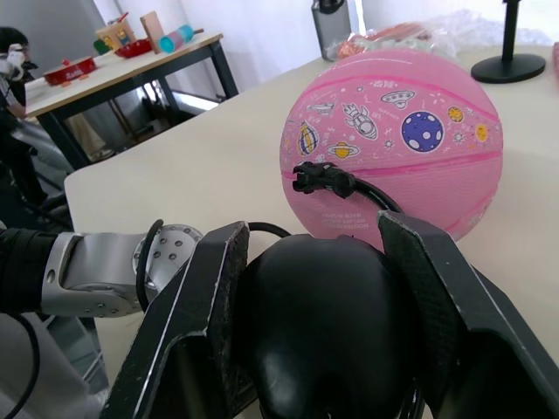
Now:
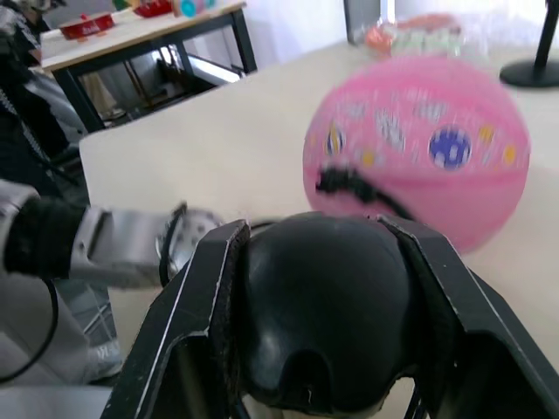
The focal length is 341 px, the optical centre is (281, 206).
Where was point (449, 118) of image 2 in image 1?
[418, 103]
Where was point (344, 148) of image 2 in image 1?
[318, 145]
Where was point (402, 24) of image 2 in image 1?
[372, 36]
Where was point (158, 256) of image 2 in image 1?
[135, 275]
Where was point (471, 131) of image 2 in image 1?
[441, 113]
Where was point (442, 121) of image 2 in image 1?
[411, 107]
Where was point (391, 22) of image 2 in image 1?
[362, 35]
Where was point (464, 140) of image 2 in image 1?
[435, 122]
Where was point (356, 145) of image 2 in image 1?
[329, 140]
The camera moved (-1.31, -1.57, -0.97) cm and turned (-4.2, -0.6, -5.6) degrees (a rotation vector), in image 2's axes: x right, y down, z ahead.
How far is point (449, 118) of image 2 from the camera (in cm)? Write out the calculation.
Same point in image 1: (418, 103)
Lens distortion: small
With the camera's turn undone = (418, 103) rotated by (4.2, 0.6, 5.6) degrees = (436, 89)
Shift in y = 89 − 118 = -29 px
Pixels from centre = 89 − 206 = -117 px
Depth = (focal length × move down − pixels from centre × move ahead) ÷ shift = (341 × (-1.57) − (-117) × (-0.97)) ÷ (-29) = (-535.37 − 113.49) ÷ (-29) = -648.86 ÷ (-29) = 22.4 cm
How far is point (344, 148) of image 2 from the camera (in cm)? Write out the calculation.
Same point in image 1: (318, 145)
Lens distortion: small
With the camera's turn undone = (318, 145) rotated by (4.2, 0.6, 5.6) degrees = (329, 123)
Shift in y = 123 − 148 = -25 px
Pixels from centre = 123 − 206 = -83 px
Depth = (focal length × move down − pixels from centre × move ahead) ÷ shift = (341 × (-1.57) − (-83) × (-0.97)) ÷ (-25) = (-535.37 − 80.51) ÷ (-25) = -615.88 ÷ (-25) = 24.6 cm
